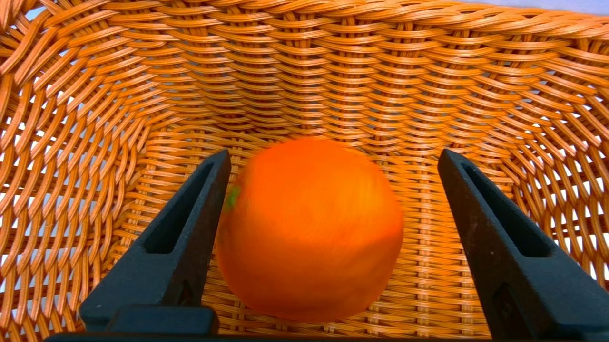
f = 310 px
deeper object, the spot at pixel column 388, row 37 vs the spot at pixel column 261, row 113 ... spot at pixel column 261, row 113
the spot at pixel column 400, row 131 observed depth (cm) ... 17.7
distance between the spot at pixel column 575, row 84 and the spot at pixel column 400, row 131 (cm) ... 8.0
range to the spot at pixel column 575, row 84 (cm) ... 14.0
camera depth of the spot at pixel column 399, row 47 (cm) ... 13.7
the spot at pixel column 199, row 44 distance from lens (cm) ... 15.1
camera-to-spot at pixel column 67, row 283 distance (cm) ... 14.7
